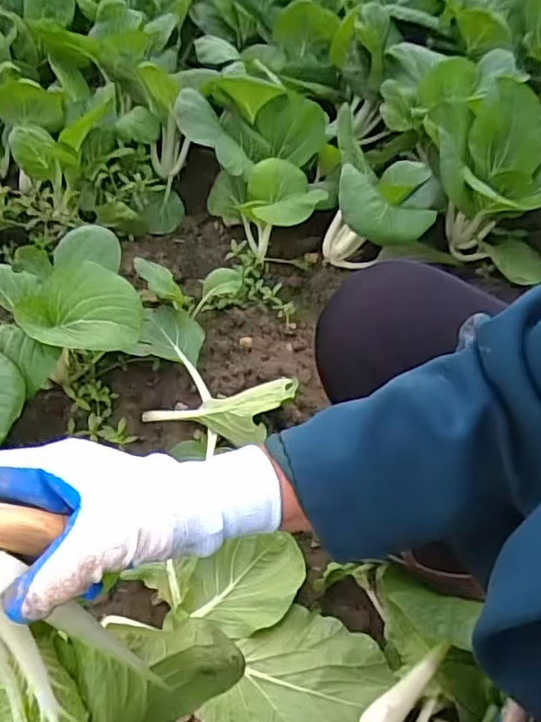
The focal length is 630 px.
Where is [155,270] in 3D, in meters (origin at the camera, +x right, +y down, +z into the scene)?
(-0.188, -0.145, 1.018)

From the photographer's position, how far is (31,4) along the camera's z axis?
141.8 centimetres

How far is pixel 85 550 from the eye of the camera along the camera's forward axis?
0.29m

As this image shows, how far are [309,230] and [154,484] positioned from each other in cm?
90.1

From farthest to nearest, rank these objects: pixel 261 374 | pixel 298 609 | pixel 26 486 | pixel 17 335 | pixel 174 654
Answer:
pixel 261 374, pixel 17 335, pixel 298 609, pixel 174 654, pixel 26 486

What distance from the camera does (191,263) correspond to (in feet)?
3.86

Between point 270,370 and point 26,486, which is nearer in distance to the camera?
point 26,486

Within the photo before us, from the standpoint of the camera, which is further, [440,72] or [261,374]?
[440,72]

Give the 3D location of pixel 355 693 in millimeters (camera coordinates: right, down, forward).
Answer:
(85, 335, 613)

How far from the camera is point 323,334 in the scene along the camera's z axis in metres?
0.51

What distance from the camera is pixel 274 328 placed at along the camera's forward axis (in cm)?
102.8

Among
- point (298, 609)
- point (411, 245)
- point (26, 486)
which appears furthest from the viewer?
point (411, 245)

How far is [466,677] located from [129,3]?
57.39 inches

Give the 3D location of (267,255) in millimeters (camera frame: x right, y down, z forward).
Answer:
(-8, -195, 1202)

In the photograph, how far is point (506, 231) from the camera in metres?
1.12

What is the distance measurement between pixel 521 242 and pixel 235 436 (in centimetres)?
61.9

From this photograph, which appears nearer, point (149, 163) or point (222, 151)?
point (222, 151)

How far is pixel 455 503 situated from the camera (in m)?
0.34

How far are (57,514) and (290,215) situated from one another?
81.5cm

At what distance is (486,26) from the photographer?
137.9 cm

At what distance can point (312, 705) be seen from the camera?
1.978 feet

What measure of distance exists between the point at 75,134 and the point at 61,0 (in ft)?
1.34

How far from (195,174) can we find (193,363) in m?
0.54
